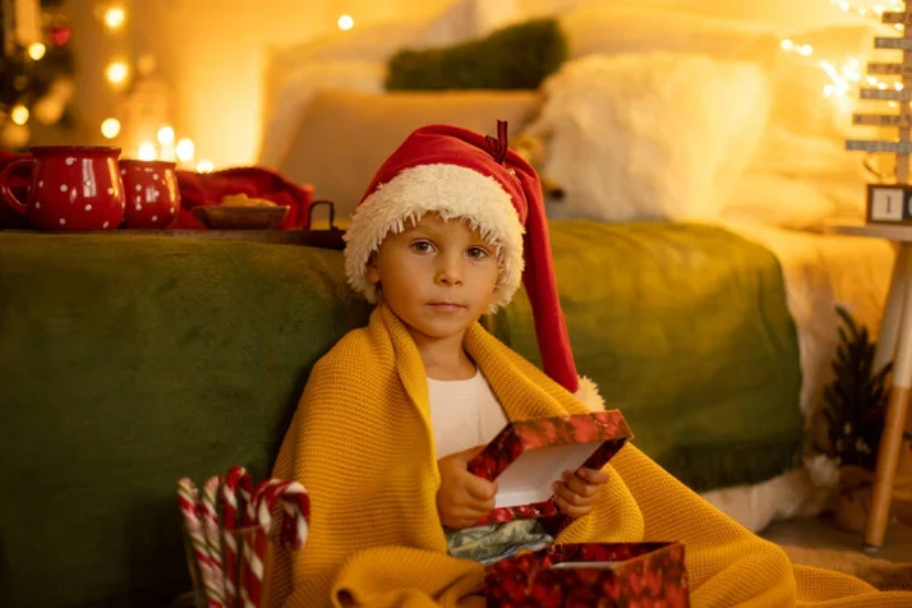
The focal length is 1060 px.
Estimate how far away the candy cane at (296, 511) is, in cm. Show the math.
Endpoints: (295, 481), (295, 549)
True size ≈ 7.2 cm
Apparent size = 549 - 481 = 68 px
Depth = focal length · true size / apparent size = 1060 · 7.2 / 68 = 112.2 cm
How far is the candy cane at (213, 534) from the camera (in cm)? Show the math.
Endpoints: (209, 478), (213, 607)
True size ≈ 13.6 cm
Apparent size = √((213 - 209)² + (607 - 478)²) = 129 px
Depth = focal length · true size / apparent size = 1060 · 13.6 / 129 = 111.8 cm
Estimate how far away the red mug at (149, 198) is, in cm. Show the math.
Endpoints: (149, 160), (149, 229)
True size ≈ 10.0 cm
Apparent size = 229 - 160 = 69 px
Depth = focal length · true size / apparent size = 1060 · 10.0 / 69 = 153.6 cm
